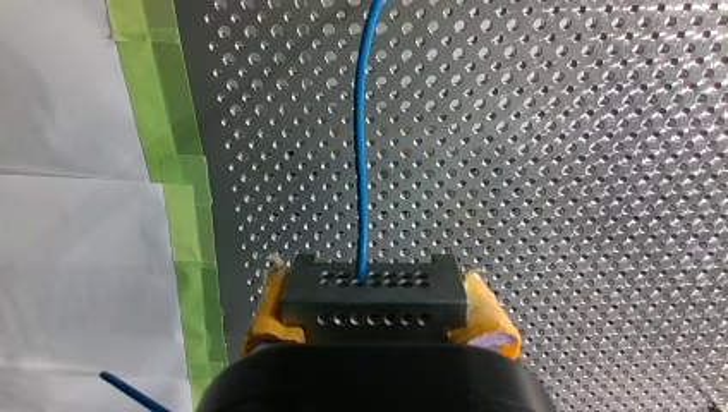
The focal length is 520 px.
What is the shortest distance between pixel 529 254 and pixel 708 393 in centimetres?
29.4

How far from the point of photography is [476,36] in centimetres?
40.0

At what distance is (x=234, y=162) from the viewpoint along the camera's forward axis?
0.446 m

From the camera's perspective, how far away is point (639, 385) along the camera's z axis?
22.64 inches

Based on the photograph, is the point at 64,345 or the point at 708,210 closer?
the point at 708,210

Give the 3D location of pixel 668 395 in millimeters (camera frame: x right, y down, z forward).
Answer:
(339, 197, 582)

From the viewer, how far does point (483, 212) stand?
0.471 metres

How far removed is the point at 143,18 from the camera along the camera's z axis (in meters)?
0.392

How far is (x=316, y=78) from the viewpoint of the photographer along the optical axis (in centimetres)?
41.3

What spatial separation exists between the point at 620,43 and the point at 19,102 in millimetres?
484

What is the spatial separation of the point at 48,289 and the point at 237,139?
268 mm

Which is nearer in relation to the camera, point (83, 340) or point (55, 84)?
point (55, 84)

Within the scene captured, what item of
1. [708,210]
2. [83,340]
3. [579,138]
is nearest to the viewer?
[579,138]

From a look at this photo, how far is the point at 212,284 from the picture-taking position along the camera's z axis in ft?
1.657

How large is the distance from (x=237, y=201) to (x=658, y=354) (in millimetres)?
464

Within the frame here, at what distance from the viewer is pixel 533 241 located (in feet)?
1.592

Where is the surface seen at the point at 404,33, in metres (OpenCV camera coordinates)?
(0.029, -0.144, 0.398)

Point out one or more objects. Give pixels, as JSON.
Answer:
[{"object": "blue cable", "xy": [361, 129]}, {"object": "black connector block", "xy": [375, 301]}]
